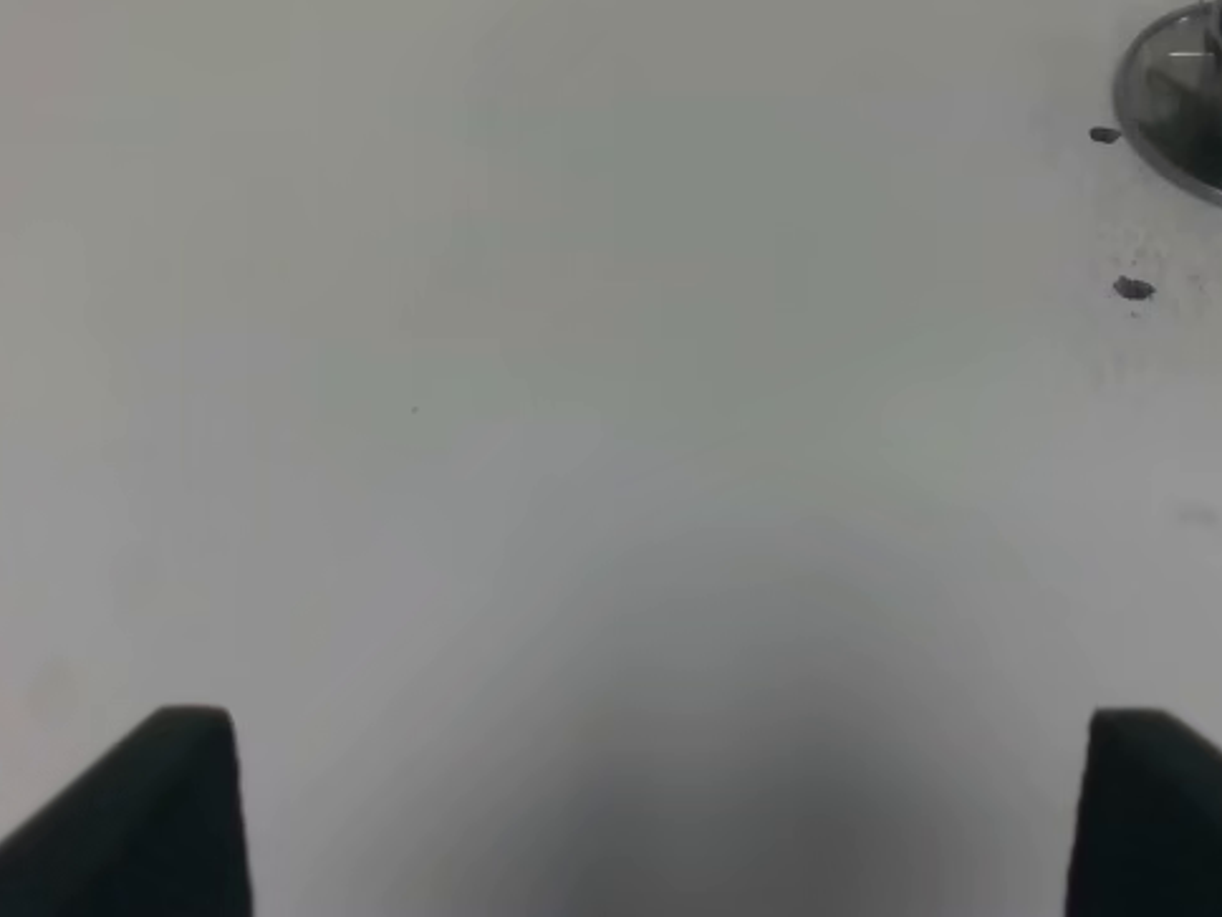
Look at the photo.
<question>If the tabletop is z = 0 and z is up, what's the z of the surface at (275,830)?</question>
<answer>0.0 cm</answer>
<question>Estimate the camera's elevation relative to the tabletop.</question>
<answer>36.4 cm</answer>
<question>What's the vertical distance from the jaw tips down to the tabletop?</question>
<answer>24.5 cm</answer>
